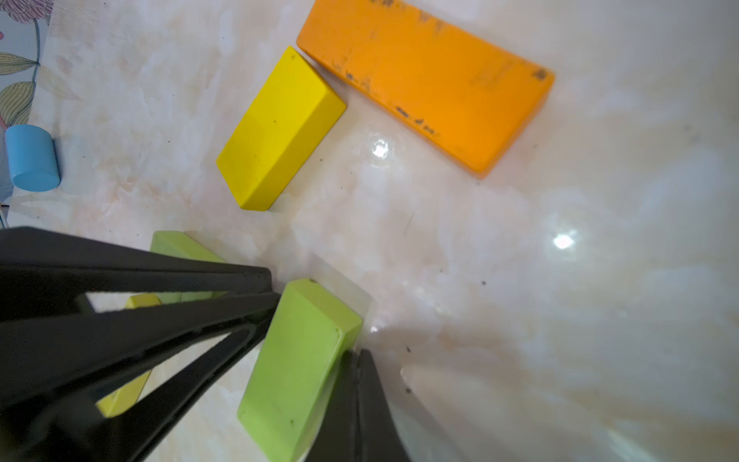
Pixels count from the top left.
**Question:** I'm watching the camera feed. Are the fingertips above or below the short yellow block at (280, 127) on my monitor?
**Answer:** In the image, the fingertips are below the short yellow block at (280, 127).

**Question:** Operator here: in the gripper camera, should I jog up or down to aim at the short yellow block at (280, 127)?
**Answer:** To face the short yellow block at (280, 127) head-on, the arm should shift in its camera frame up.

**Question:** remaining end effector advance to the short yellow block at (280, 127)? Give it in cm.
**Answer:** The forward distance from the fingertips along the gripper's axis to the short yellow block at (280, 127) is 4.7 centimetres.

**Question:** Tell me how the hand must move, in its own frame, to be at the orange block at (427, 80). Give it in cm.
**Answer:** Relative to the gripper's fingertips, the orange block at (427, 80) is positioned 1.9 centimetres right, 8.9 centimetres up and 2.6 centimetres forward.

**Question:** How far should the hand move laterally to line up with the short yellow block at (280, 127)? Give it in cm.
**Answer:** To line the gripper up with the short yellow block at (280, 127), it needs to move 3.4 centimetres left.

